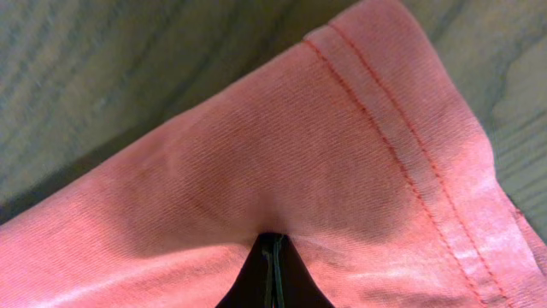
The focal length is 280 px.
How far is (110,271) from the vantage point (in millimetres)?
97

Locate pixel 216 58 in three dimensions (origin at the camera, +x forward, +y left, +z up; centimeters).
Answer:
(7.9, 1.5, 2.7)

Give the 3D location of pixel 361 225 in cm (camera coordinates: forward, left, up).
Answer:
(8.6, -2.8, -2.3)

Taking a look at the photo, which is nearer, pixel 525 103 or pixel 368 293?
pixel 525 103

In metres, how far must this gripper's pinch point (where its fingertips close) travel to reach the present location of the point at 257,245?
0.016

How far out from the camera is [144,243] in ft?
0.303

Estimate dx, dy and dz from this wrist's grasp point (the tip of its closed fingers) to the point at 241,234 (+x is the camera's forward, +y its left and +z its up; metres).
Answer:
(-0.003, 0.010, 0.008)

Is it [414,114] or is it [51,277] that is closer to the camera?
[414,114]

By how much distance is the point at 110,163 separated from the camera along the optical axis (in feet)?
0.293

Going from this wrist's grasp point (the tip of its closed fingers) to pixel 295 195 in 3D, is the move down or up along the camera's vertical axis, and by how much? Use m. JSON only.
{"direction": "up", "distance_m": 0.022}

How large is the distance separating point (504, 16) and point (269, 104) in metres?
0.064

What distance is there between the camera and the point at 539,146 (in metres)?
0.080

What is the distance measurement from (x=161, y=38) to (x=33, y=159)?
0.062m

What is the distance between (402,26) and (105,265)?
120 millimetres

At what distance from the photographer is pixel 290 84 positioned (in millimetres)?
77

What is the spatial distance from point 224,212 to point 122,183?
3.4 centimetres

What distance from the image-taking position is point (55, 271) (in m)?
0.098

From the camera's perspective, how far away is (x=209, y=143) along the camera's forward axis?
0.270ft

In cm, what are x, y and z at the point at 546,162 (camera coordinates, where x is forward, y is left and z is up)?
(8.1, -8.1, -0.3)

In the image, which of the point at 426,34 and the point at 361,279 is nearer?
the point at 426,34

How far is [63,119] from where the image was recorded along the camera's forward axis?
0.088 m

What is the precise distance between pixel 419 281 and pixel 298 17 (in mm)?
93

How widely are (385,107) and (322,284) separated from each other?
6.5 cm

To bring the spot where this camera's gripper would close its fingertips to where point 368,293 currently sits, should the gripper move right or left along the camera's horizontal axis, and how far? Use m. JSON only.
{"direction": "right", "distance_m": 0.035}

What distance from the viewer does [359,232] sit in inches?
3.42
